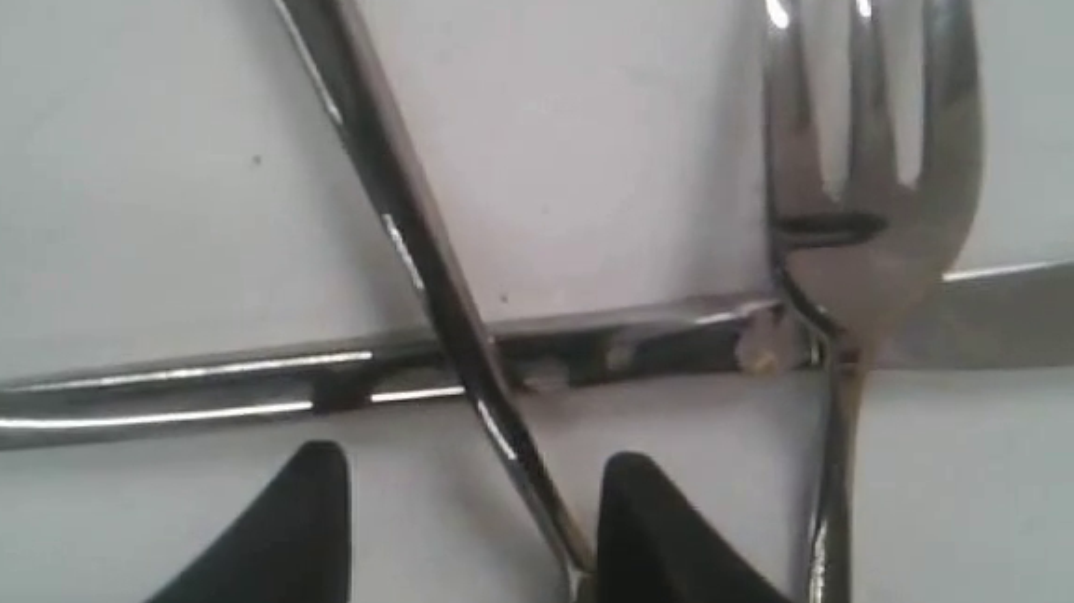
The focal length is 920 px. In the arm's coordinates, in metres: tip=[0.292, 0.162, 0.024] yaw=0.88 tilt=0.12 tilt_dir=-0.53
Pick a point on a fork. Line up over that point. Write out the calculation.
Fork: at (860, 250)
Spot straight below the gripper: (469, 488)
Error right in the image ≈ 0.049 m
Error up in the image ≈ 0.038 m
Image right, in the arm's axes = (cos(yaw), sin(yaw)) = (cos(0.88), sin(0.88)) = (0.637, 0.771)
Image up, in the arm's axes = (-sin(yaw), cos(yaw)) = (-0.771, 0.637)
Move = error right × image right + error up × image up = 0.049 × (0.637, 0.771) + 0.038 × (-0.771, 0.637) = (0.002, 0.062) m
Goal = tip + move = (0.292, 0.162) + (0.002, 0.062) = (0.294, 0.224) m
Distance to move = √(0.002² + 0.062²) = 0.062 m
Lined up before the move (within 0.02 m)? 0.062 ≥ 0.02, so no
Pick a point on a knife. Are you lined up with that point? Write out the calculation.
Knife: at (989, 317)
Spot straight below the gripper: (469, 488)
Error right in the image ≈ 0.069 m
Error up in the image ≈ 0.028 m
Image right, in the arm's axes = (cos(yaw), sin(yaw)) = (cos(0.88), sin(0.88)) = (0.637, 0.771)
Image up, in the arm's axes = (-sin(yaw), cos(yaw)) = (-0.771, 0.637)
Move = error right × image right + error up × image up = 0.069 × (0.637, 0.771) + 0.028 × (-0.771, 0.637) = (0.022, 0.071) m
Goal = tip + move = (0.292, 0.162) + (0.022, 0.071) = (0.314, 0.233) m
Distance to move = √(0.022² + 0.071²) = 0.074 m
Lined up (within 0.02 m)? 0.074 ≥ 0.02, so no
